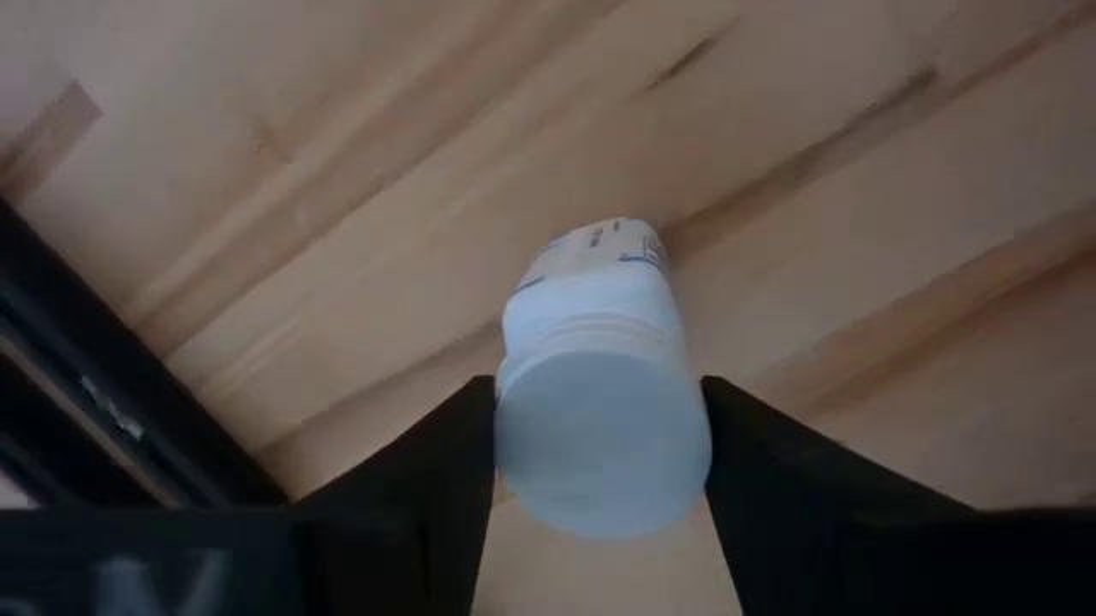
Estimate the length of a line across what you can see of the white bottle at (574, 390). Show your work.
Real size: about 3.3 cm
Edge pixels: (495, 412), (686, 361)
Apparent size = sqrt((686 - 495)^2 + (412 - 361)^2) = 198 px
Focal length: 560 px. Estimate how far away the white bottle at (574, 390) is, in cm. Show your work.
Distance = focal length * real size / apparent size = 560 * 3.3 / 198 = 9.3 cm
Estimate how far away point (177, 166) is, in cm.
17.6
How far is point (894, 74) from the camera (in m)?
0.141
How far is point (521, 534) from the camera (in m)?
0.211
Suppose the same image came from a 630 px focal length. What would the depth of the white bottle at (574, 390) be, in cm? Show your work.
Distance = focal length * real size / apparent size = 630 * 3.3 / 198 = 10.5 cm
